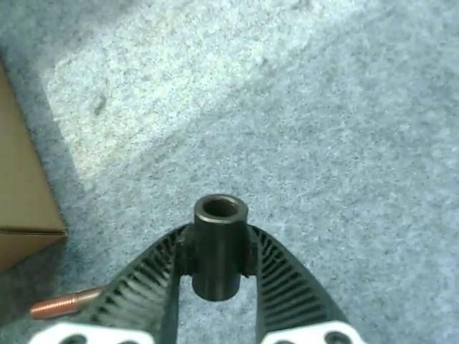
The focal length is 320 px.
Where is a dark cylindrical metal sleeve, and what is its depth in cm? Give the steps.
Location: (220, 232)
Endpoints: (219, 300), (221, 194)
Size in the image = √((221 - 219)² + (300 - 194)²) = 106 px
Actual size ≈ 4.0 cm
Distance from the camera = focal length × actual size / size in the image = 320 × 4.0 / 106 = 12.1 cm
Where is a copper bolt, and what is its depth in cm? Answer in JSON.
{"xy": [69, 304], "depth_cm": 16.7}
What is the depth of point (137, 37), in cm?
20.3
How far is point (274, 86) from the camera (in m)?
0.185
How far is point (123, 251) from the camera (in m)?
0.177
